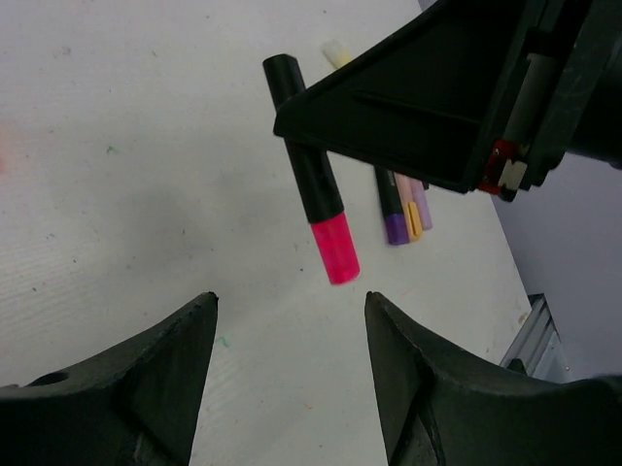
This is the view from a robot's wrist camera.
At what distance from the camera does the surface at (96,277) appear?
(1) 4.8 in
(2) 8.7 in

2

In this picture, how far from the camera is the surface at (94,395)?
(1) 4.6 in
(2) 0.6 in
(3) 1.2 in
(4) 2.3 in

4

Tell me which of the surface at (347,149) and the surface at (136,273) is more distant from the lens.
(1) the surface at (347,149)
(2) the surface at (136,273)

2

Please give distance of the surface at (160,102) from the surface at (136,273).
(1) 1.5 in
(2) 9.2 in
(3) 5.0 in
(4) 2.7 in

3

how far away is the surface at (347,149) from the surface at (272,442)
(1) 8.9 in
(2) 4.2 in
(3) 0.9 in
(4) 2.0 in

1

depth from camera for the surface at (160,102)
(1) 109.4 in
(2) 50.6 in
(3) 23.4 in
(4) 10.8 in

4

